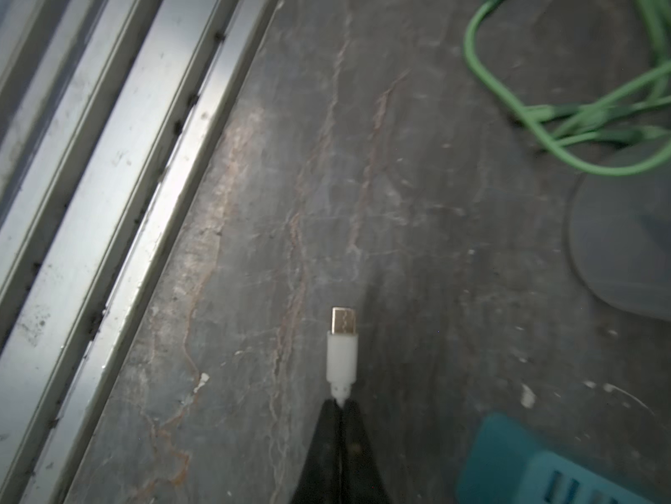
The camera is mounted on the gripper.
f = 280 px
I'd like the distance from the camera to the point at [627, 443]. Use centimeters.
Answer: About 15.2 cm.
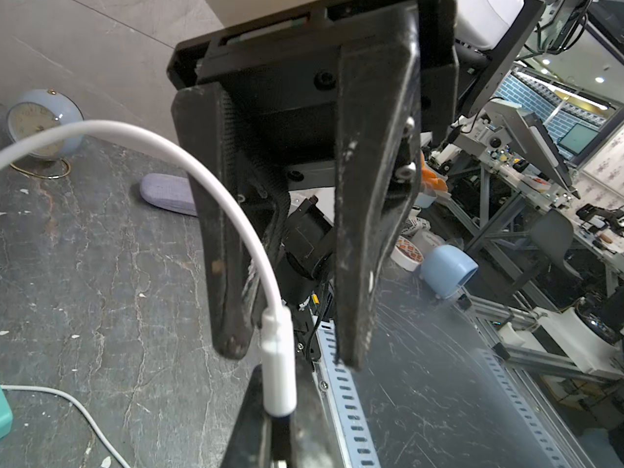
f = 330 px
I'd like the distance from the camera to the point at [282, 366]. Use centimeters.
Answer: About 7.4 cm.
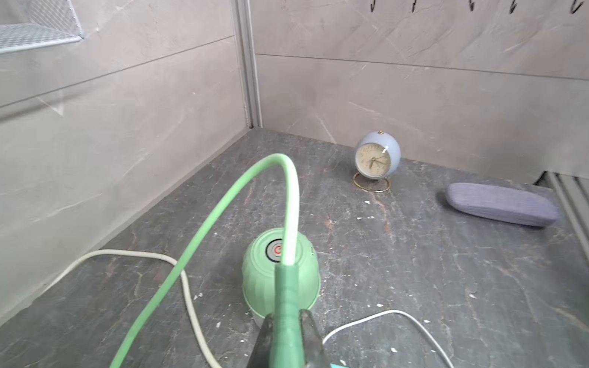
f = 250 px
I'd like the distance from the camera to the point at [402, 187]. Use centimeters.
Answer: About 51.0 cm.
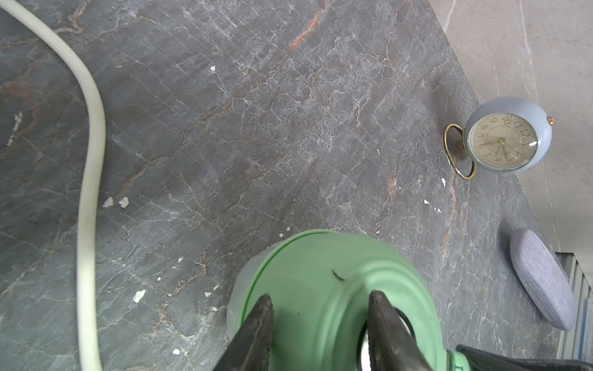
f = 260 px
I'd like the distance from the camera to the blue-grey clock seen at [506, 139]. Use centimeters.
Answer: About 27.8 cm.
